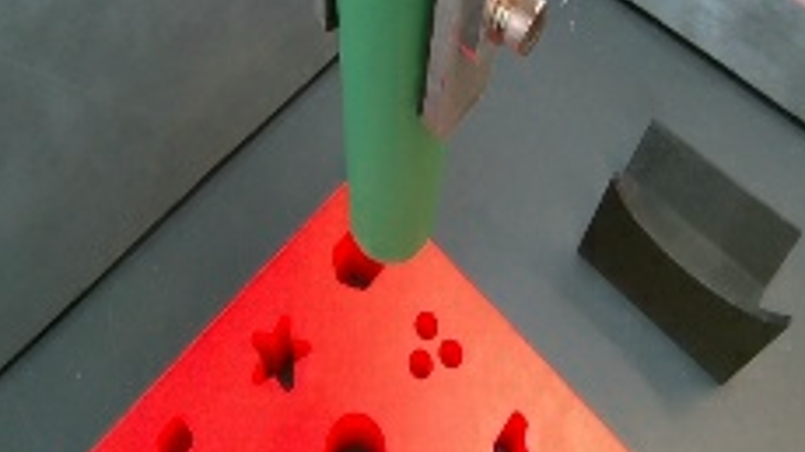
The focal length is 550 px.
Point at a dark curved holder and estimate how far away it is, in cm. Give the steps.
Pixel: (694, 240)
Edges: (641, 308), (749, 193)
Span in the image = √((749 - 641)² + (308 - 193)²) = 158 px
Real span ≈ 12.0 cm
Distance from the camera = focal length × real span / span in the image = 550 × 12.0 / 158 = 41.8 cm
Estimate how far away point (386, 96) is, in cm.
14.4
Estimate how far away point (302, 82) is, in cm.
50.7
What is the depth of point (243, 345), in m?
0.342
